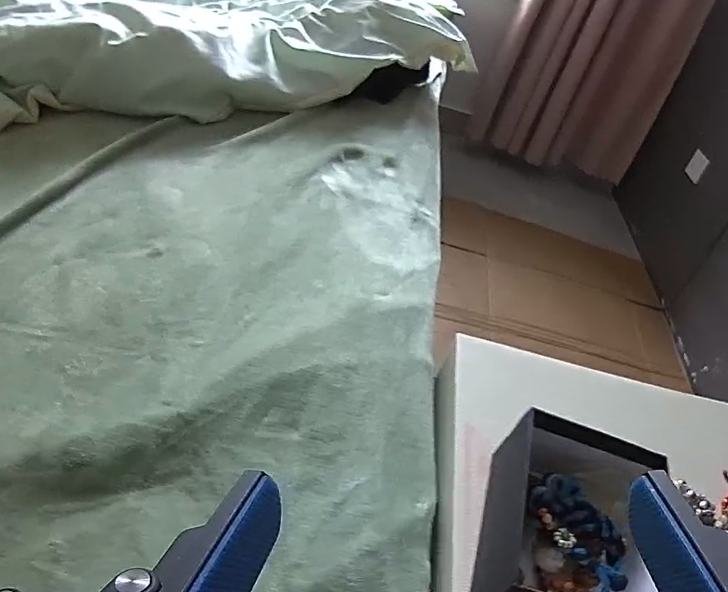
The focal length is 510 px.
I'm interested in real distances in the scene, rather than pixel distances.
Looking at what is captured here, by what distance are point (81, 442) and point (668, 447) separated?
1.424 ft

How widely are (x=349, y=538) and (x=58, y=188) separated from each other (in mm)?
406

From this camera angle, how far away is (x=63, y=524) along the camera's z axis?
231 millimetres

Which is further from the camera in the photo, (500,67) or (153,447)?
(500,67)

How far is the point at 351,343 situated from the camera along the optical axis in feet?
1.21

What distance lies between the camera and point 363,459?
0.30m

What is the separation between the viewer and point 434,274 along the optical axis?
479 millimetres

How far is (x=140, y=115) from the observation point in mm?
552

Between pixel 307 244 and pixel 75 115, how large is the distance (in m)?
0.38

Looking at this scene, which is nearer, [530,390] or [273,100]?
[530,390]

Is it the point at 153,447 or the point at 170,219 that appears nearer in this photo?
the point at 153,447

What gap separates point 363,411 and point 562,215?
4.636 feet

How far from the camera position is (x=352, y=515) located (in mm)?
273

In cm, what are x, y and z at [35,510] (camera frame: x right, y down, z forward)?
(-19.4, 11.3, 23.0)

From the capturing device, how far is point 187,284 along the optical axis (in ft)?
1.24

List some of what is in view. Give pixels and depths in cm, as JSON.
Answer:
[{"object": "rumpled green duvet", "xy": [99, 41], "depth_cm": 51.0}, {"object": "bed", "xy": [115, 299], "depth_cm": 35.0}]

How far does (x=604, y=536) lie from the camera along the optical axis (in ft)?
0.84

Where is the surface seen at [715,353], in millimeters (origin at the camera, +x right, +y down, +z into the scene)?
(842, 129, 1018)
